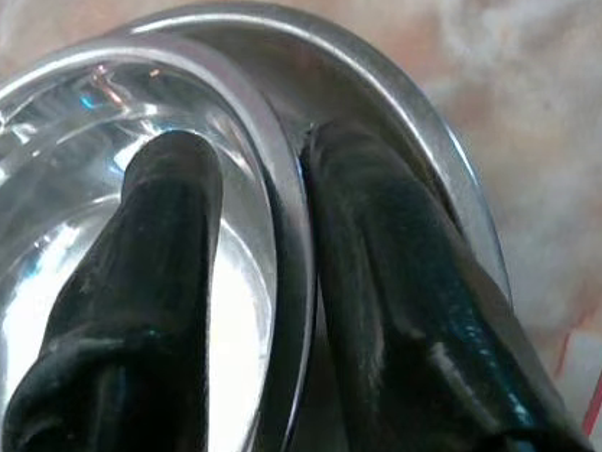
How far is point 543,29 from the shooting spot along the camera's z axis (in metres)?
0.146

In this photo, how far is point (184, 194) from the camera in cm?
7.7

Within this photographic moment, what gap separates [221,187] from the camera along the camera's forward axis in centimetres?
9.7

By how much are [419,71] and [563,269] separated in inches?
2.57

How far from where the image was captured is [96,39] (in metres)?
0.146

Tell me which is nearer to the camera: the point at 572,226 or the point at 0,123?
the point at 572,226

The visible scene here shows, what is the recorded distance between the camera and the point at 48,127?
16.4cm

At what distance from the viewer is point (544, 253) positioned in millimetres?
124

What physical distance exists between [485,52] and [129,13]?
15.9 cm

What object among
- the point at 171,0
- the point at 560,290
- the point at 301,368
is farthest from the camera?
the point at 171,0

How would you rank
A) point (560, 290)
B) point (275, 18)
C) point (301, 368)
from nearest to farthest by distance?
point (301, 368) < point (560, 290) < point (275, 18)

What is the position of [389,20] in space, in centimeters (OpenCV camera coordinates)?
(2.6, -6.1, 17.0)

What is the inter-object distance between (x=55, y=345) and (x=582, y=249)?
0.336 ft

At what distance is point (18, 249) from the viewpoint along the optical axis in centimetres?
17.4

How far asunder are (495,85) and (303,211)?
7.9 cm

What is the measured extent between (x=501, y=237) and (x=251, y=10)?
0.082m

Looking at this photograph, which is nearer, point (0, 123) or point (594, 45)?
point (594, 45)

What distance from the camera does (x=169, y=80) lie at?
5.36 inches

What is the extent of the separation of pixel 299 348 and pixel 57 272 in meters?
0.116

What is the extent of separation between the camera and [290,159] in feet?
0.324

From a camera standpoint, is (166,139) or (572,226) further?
(572,226)

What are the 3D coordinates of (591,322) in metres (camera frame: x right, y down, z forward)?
(0.054, 0.018, 0.116)

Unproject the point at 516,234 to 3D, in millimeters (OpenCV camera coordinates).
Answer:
(45, 2, 128)
